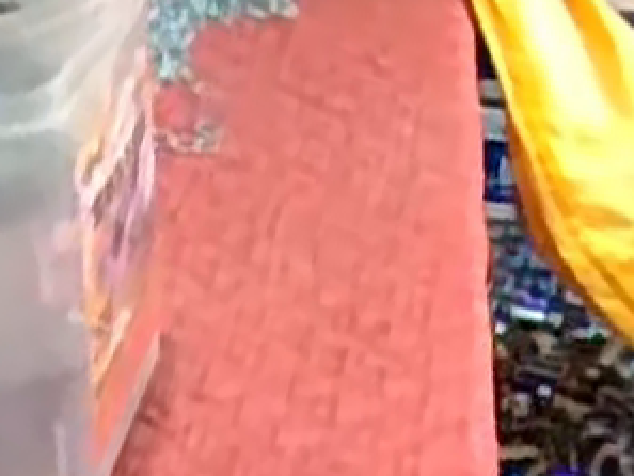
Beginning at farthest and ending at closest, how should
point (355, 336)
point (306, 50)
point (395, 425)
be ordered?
1. point (306, 50)
2. point (355, 336)
3. point (395, 425)

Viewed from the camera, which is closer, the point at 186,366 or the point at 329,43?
the point at 186,366

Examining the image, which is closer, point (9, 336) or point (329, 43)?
point (9, 336)

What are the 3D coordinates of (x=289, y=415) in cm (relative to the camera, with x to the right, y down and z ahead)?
(-1.0, 6.6, 61.6)

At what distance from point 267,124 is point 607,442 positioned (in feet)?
1.401

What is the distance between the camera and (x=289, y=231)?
28.67 inches

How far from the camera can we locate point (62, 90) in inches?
19.49

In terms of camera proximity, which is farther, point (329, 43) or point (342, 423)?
point (329, 43)

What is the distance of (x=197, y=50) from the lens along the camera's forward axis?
0.883 metres

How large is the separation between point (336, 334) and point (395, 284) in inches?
1.52

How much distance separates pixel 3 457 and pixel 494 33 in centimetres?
48.1

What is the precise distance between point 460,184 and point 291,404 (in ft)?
0.620

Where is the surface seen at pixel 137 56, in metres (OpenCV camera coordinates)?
(-0.062, -0.063, 0.570)

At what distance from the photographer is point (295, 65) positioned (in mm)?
884

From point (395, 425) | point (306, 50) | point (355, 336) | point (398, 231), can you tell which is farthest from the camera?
point (306, 50)

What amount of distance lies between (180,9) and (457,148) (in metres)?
0.208

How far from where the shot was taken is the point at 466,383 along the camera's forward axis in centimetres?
61.7

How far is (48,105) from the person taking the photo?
1.612 feet

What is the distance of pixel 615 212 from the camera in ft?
3.159

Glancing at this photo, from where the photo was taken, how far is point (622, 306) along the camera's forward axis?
3.124ft

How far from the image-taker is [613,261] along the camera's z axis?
0.950m

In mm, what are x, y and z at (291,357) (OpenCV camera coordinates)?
(-10, 47, 651)

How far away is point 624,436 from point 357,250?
0.476 m
